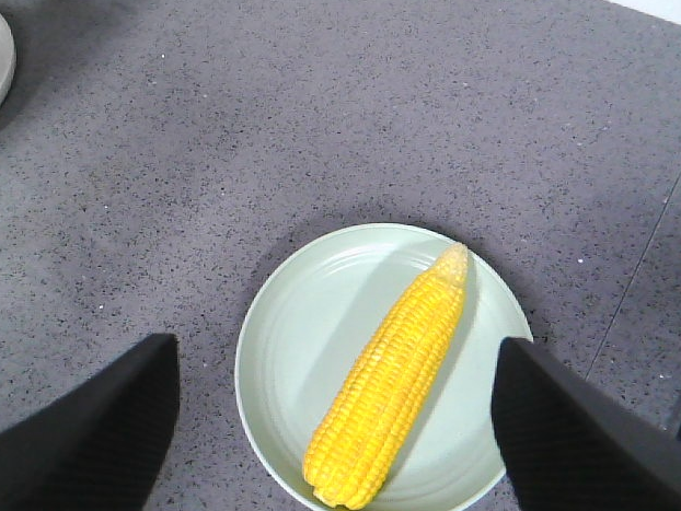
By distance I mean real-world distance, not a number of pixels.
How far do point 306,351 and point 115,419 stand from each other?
300mm

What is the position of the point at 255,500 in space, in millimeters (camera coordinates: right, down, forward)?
(-55, 159, 358)

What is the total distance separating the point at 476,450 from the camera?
344 millimetres

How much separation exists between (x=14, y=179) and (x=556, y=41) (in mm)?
491

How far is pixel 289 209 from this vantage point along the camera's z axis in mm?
437

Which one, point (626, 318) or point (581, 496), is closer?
point (581, 496)

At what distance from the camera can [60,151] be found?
0.482 meters

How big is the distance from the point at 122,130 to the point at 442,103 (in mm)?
285

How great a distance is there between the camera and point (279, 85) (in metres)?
0.487

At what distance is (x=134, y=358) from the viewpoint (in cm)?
10.2

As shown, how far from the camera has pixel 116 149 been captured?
0.477 meters

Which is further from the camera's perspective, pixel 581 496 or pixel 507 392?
pixel 507 392

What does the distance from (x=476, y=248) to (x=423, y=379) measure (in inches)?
4.83

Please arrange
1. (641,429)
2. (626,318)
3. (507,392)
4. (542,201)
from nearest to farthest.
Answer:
(641,429)
(507,392)
(626,318)
(542,201)

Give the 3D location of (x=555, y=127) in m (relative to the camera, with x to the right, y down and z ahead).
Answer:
(0.177, -0.106, 0.444)

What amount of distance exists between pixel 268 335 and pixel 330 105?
213 mm

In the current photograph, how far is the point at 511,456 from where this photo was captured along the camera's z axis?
0.111 meters

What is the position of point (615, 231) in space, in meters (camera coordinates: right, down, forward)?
(0.205, -0.018, 0.405)

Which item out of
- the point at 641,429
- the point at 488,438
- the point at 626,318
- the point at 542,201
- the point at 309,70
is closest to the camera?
the point at 641,429

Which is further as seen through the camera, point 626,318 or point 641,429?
point 626,318

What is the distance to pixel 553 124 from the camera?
1.459 ft

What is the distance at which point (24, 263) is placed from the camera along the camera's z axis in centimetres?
44.2

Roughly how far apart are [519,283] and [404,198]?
109mm
